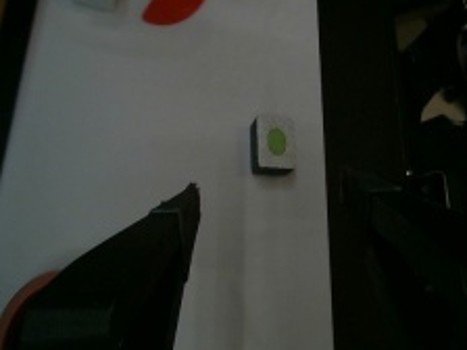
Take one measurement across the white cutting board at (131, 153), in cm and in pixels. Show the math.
Actual size: about 26.8 cm
Edges: (7, 153), (322, 153)
Apparent size = 322 - 7 = 315 px
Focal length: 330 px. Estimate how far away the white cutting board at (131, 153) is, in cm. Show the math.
Distance from the camera = focal length * actual size / apparent size = 330 * 26.8 / 315 = 28.1 cm
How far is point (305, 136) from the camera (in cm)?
33.2
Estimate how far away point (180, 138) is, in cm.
29.1
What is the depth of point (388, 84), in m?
0.387
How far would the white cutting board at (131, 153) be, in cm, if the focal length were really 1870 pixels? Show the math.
Distance from the camera = focal length * actual size / apparent size = 1870 * 26.8 / 315 = 159.1 cm
